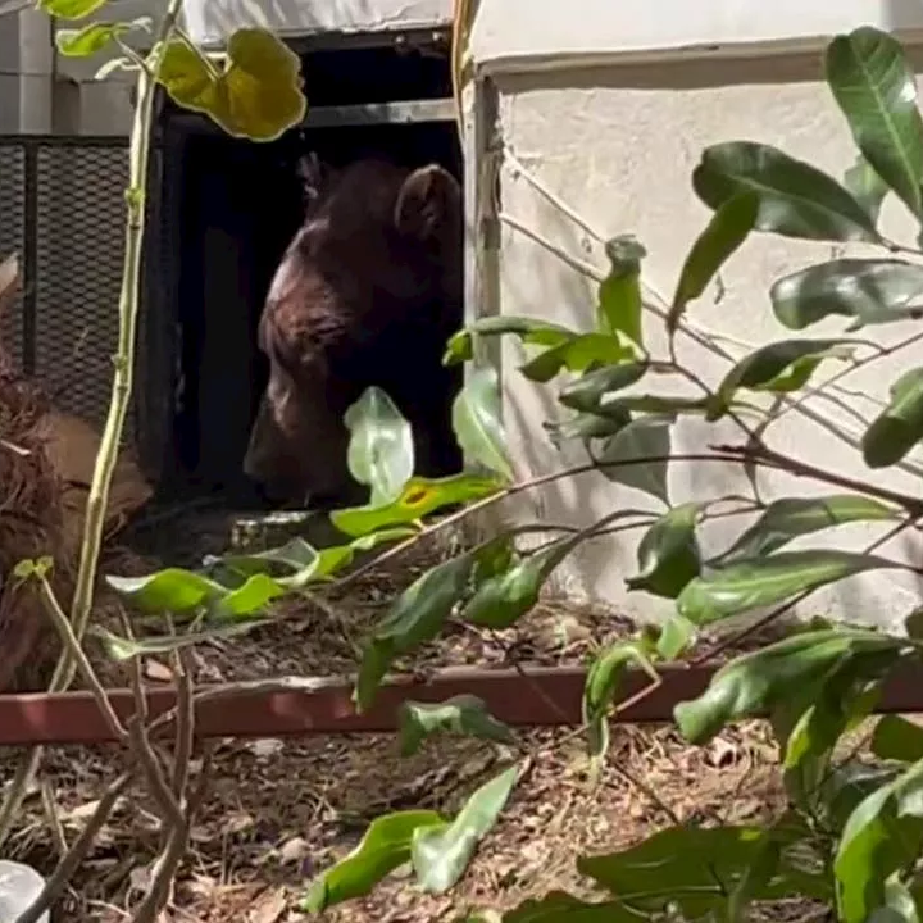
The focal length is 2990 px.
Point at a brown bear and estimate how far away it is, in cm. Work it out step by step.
Position in the image: (360, 324)
Opposite edges: (308, 504), (403, 169)
Apparent span = √((403 - 308)² + (504 - 169)²) = 348 px
Physical span ≈ 46.6 cm
Distance from the camera = focal length · physical span / apparent span = 2990 · 46.6 / 348 = 400.4 cm
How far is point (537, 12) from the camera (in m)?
3.544
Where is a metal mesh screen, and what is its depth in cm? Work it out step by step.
Position in the image: (57, 253)
Opposite edges: (40, 139), (86, 418)
Apparent span = √((86 - 40)² + (418 - 139)²) = 283 px
Physical span ≈ 39.9 cm
Distance from the camera = focal length · physical span / apparent span = 2990 · 39.9 / 283 = 421.6 cm
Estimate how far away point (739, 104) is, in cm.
343.4
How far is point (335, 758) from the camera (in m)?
3.351
